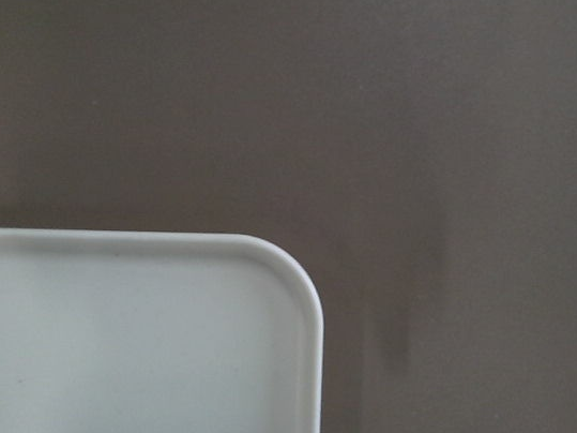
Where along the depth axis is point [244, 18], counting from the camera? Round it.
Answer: 9 in.
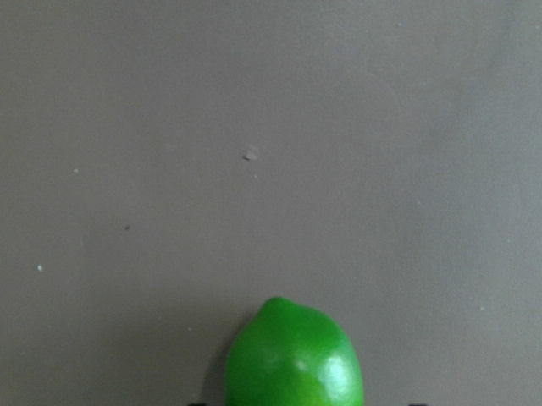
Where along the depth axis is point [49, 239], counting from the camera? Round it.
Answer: 7 in.
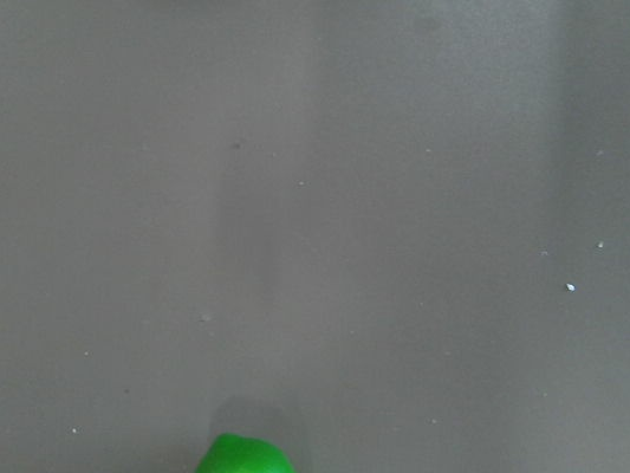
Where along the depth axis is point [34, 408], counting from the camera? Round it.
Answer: 12 in.
